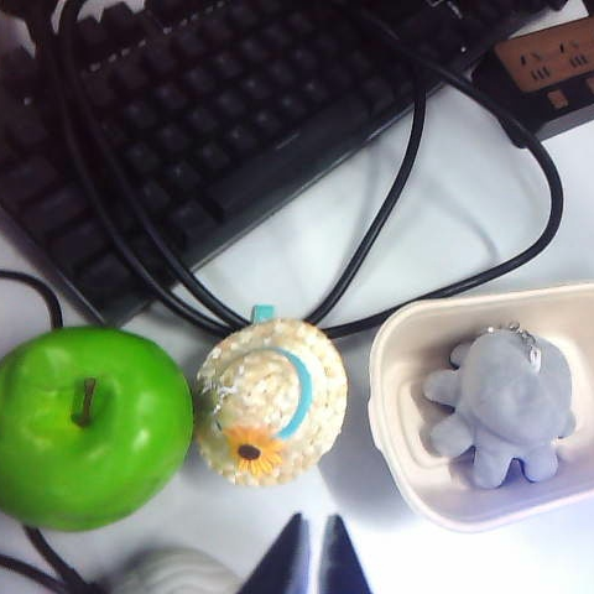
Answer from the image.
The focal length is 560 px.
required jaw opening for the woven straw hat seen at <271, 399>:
65 millimetres
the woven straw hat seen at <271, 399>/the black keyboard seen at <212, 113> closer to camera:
the woven straw hat
